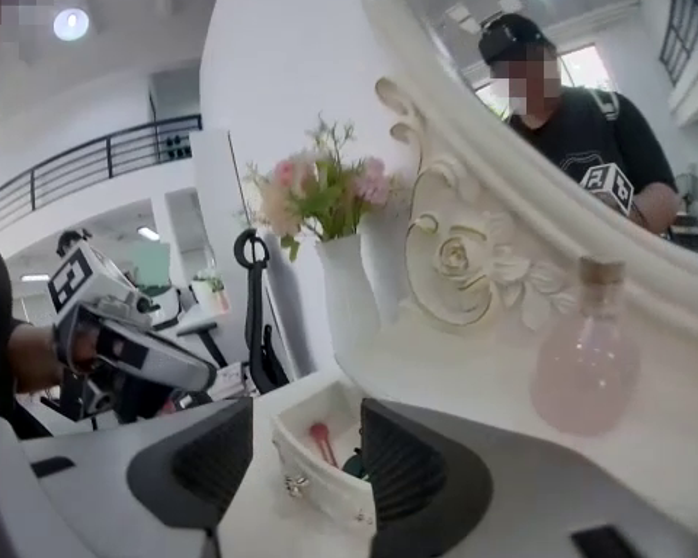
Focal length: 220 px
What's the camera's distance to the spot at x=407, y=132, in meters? 0.239 meters.
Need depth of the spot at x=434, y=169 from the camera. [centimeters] Estimated at 22.8 centimeters.
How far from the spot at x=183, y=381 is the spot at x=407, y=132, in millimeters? Roughly 338 millimeters in a straight line.
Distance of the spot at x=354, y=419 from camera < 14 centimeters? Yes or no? no
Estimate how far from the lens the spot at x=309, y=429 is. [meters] 0.230 meters or so.
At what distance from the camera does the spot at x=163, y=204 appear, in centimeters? Its depth is about 236.6 centimeters.
